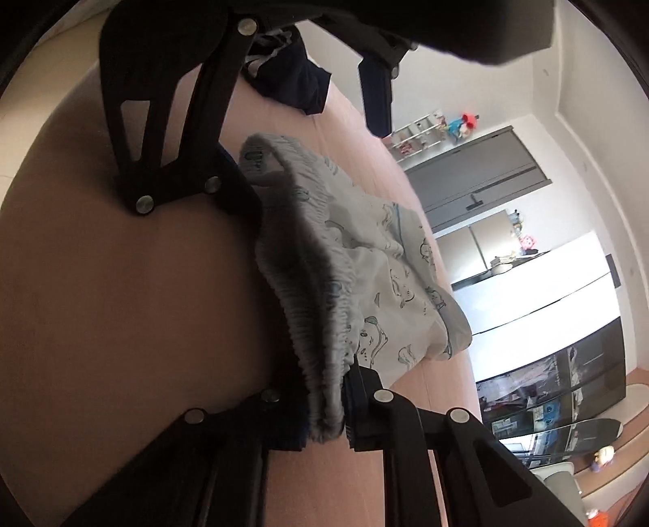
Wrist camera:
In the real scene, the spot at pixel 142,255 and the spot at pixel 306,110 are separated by 0.27 meters, point to point.
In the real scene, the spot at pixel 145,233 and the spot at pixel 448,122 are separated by 2.92 meters, point to point.
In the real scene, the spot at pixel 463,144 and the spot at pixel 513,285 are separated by 1.80 meters, point to point.
